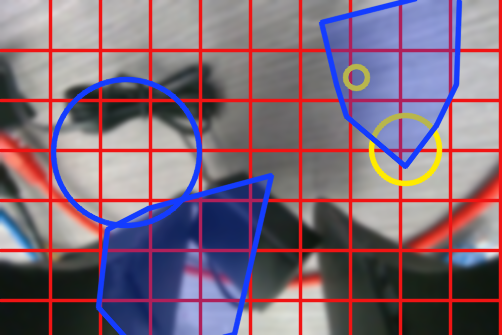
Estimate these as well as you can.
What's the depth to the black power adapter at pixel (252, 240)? 117 mm.
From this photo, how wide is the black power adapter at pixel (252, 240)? 47 mm.
